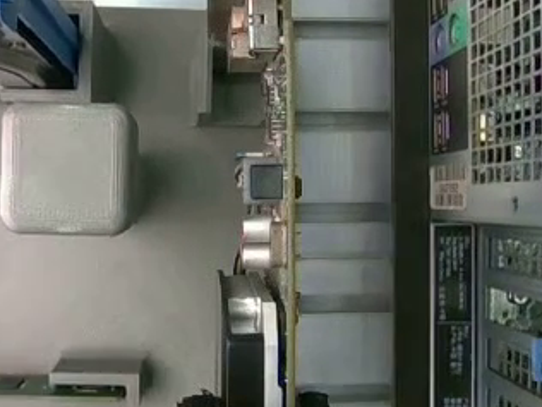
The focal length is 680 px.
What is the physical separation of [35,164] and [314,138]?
0.17 metres

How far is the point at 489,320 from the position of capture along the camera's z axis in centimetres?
27.5

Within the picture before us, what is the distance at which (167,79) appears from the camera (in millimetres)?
284

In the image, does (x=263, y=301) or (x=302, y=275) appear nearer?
(x=263, y=301)

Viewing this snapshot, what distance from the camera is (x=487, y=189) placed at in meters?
0.23

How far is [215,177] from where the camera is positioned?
0.29m

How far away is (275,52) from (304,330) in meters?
0.17

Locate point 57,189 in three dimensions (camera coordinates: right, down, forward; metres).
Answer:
(-0.046, -0.003, 0.142)

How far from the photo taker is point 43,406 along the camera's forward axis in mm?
278

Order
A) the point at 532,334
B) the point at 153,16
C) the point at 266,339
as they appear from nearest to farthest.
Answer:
the point at 266,339, the point at 532,334, the point at 153,16

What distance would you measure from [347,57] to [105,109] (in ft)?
0.56

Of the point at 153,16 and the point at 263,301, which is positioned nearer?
the point at 263,301

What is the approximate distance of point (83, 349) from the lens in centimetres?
28.1

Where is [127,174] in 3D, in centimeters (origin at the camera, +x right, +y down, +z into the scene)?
(-3.1, -0.6, 14.6)

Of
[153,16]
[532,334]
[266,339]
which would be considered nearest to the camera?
[266,339]

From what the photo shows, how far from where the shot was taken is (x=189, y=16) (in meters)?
0.28

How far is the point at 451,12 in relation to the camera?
261 mm

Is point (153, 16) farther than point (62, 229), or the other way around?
point (153, 16)

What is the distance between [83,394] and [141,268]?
57 millimetres

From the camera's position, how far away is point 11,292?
0.910 feet

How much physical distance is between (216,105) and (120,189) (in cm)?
12.9

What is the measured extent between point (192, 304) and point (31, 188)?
0.504ft

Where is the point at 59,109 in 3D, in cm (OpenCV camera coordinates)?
(-4.6, -2.1, 14.4)
